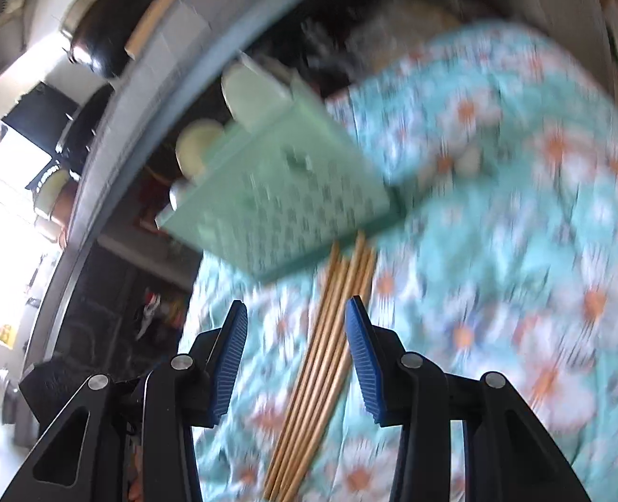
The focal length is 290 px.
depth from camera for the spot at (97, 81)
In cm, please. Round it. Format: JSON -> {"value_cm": 84}
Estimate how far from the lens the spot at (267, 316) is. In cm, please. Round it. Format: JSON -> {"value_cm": 30}
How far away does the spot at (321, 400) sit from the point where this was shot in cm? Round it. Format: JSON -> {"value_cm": 21}
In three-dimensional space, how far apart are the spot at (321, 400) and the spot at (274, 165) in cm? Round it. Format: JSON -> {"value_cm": 18}
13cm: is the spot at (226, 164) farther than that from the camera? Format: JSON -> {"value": true}
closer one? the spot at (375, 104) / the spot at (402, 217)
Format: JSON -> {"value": "spot at (402, 217)"}
